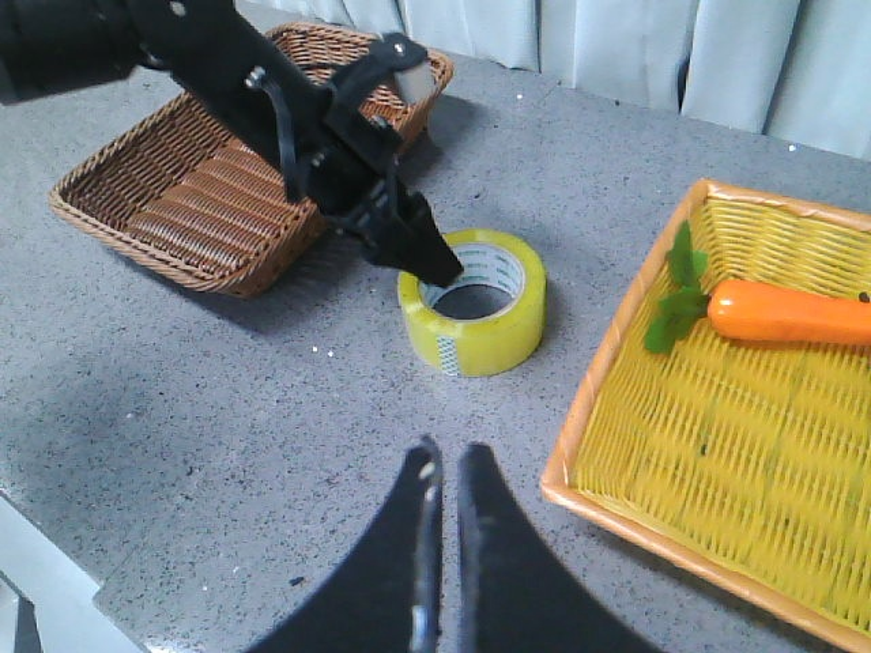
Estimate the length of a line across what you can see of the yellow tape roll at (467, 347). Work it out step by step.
Real span ≈ 11.7 cm
Opposite edges: (471, 230), (471, 376)
Span in pixels = 376 - 230 = 146 px
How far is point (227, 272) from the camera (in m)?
0.501
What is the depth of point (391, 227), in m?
0.424
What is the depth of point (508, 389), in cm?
48.7
